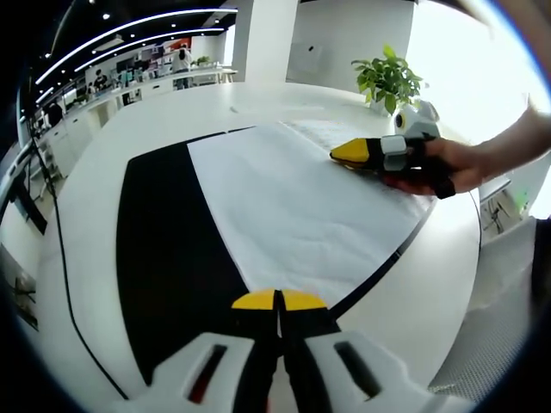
Please estimate how far the surface at [224, 158] lies from the surface at [204, 200].
80 millimeters
how far away is the surface at [318, 279] from the surface at [355, 110]
709 millimeters
Find the real distance, not the image one, between the surface at [329, 249] and the surface at [396, 87].
820 millimeters
Where along the depth axis is the surface at [329, 249], counting from the camera?
150 millimeters
How far is the surface at [355, 110] from where the picture was taken?
607 millimeters
From this vantage point, how far off is the surface at [224, 158]?
234 millimeters
